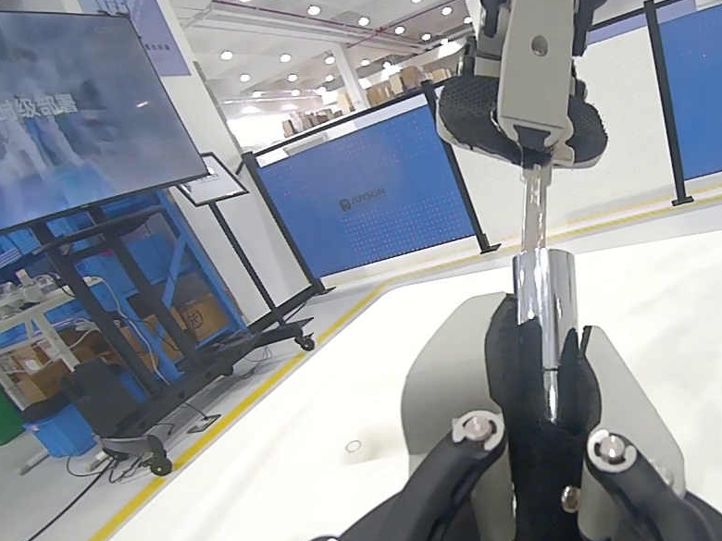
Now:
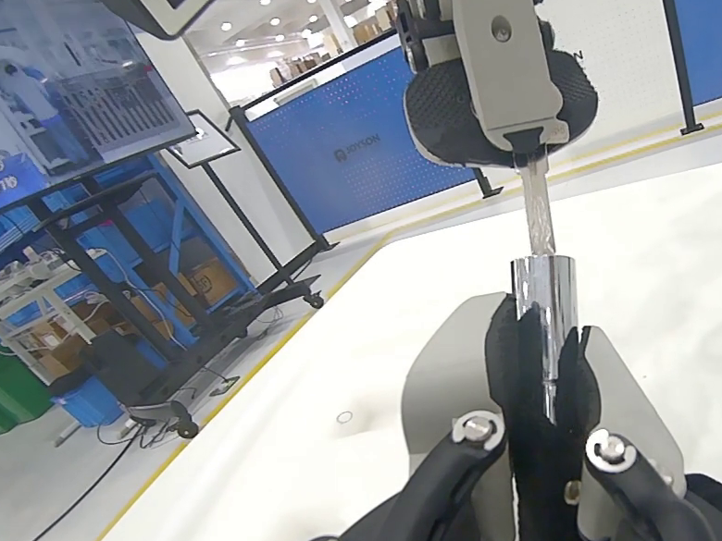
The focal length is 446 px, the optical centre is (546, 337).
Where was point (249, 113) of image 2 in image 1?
[260, 159]
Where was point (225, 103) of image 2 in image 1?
[238, 148]
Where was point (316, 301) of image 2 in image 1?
[306, 344]
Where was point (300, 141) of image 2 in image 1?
[306, 189]
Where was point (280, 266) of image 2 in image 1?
[274, 307]
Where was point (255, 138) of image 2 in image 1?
[264, 182]
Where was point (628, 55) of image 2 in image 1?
[625, 130]
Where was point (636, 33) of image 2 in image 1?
[633, 112]
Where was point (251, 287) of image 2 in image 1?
[242, 325]
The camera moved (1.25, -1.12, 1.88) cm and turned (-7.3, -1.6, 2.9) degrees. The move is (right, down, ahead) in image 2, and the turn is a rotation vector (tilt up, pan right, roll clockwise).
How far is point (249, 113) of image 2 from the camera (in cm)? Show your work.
Match in image 1: (260, 159)
Lens distortion: too large to triangulate
Estimated depth: about 314.4 cm
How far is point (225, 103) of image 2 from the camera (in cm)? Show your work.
Match in image 1: (238, 148)
Lens distortion: too large to triangulate
Estimated depth: about 305.2 cm
